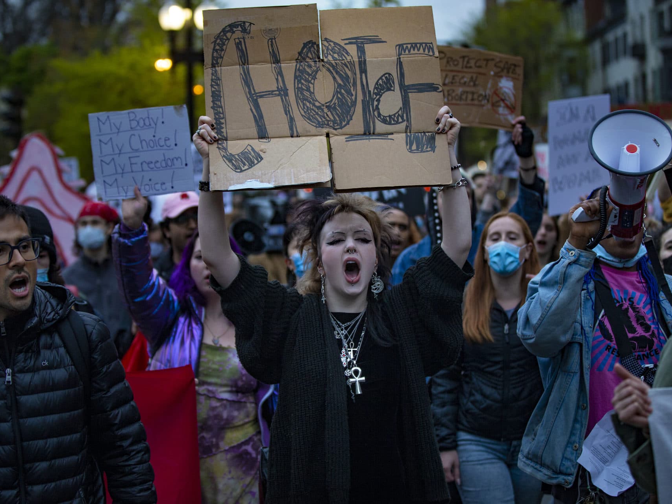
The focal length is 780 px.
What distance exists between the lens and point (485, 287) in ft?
14.0

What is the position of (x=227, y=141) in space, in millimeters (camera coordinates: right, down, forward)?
(-407, -416, 2930)

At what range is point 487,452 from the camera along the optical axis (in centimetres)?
392

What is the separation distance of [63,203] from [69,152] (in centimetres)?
2149

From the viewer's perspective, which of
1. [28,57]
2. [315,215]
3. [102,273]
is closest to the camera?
[315,215]

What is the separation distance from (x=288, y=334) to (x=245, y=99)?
93 centimetres

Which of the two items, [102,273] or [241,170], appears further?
[102,273]

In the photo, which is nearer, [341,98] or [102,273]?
[341,98]

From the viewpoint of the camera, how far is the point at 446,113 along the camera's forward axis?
3.01 meters

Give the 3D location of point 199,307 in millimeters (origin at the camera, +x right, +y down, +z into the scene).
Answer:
(-732, 297, 4172)

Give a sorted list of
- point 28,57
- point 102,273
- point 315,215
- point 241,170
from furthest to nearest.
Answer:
point 28,57
point 102,273
point 315,215
point 241,170

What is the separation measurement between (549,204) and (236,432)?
9.16 feet

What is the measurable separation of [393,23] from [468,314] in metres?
1.72

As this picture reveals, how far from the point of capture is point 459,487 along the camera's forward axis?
13.1ft

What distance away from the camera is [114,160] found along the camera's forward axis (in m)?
4.02

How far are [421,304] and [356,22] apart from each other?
114 centimetres

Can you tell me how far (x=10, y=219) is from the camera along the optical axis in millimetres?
3009

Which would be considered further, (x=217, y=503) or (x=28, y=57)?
(x=28, y=57)

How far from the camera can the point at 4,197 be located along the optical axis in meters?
3.18

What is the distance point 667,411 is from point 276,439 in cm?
140

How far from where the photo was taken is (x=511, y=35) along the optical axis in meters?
39.9

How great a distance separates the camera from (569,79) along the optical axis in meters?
47.2

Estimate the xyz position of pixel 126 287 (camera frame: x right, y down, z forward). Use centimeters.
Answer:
(-101, 17, 377)
